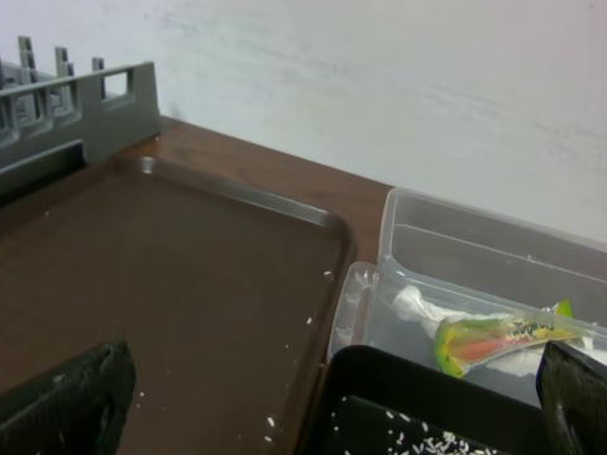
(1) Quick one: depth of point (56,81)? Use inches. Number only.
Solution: 16.4
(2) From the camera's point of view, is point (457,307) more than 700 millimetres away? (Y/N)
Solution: N
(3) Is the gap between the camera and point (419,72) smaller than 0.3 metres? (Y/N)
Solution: N
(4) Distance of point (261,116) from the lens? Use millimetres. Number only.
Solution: 624
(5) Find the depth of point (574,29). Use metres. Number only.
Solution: 0.460
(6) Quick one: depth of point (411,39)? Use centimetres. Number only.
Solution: 51.8
